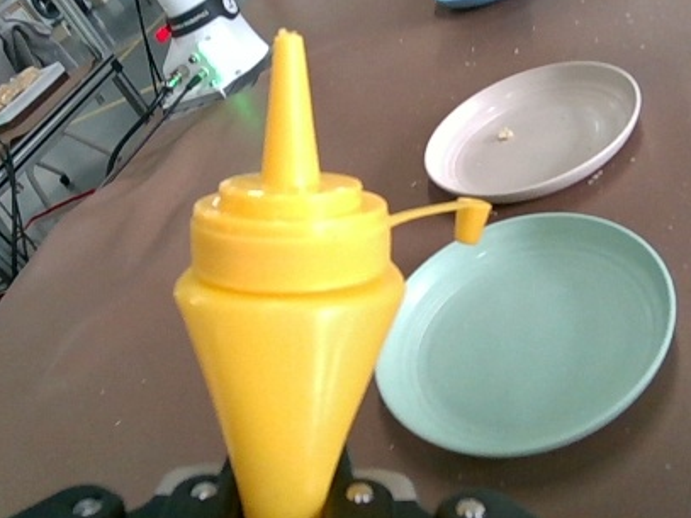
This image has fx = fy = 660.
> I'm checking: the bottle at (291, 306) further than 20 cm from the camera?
No.
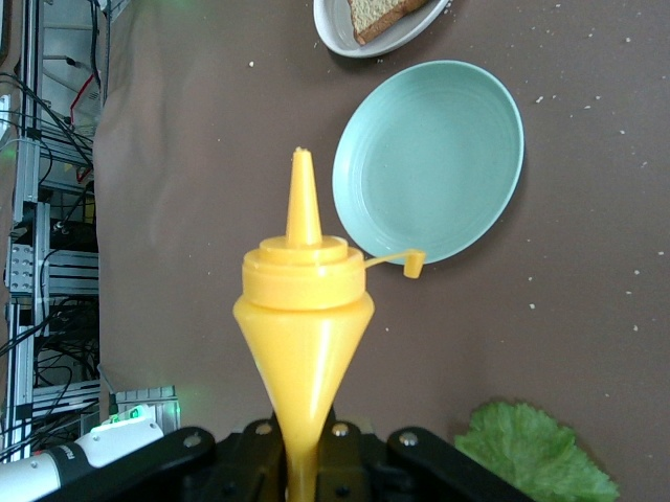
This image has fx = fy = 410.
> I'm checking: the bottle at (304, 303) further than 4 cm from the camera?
Yes.
